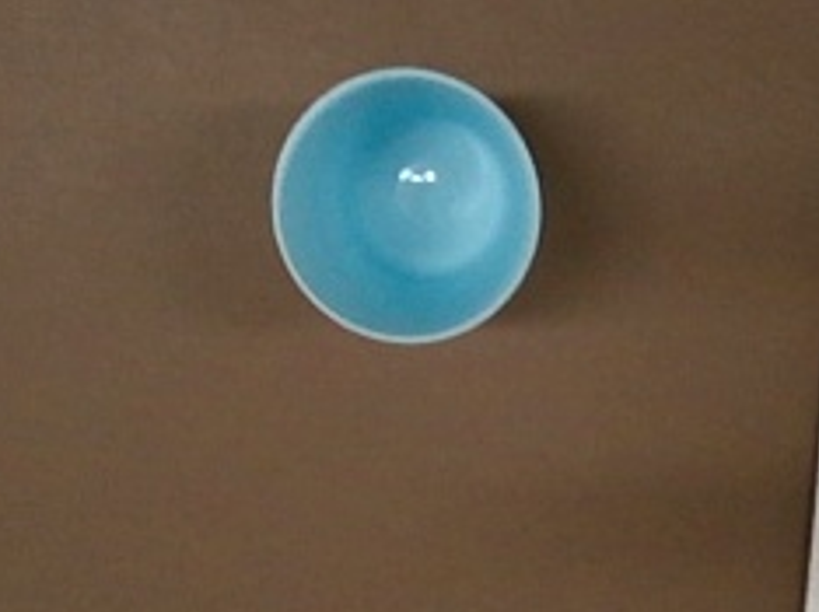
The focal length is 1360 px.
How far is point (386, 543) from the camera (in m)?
0.491
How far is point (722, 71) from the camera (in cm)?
44.7
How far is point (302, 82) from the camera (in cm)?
45.3
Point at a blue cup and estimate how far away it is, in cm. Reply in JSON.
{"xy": [407, 218], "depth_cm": 45.9}
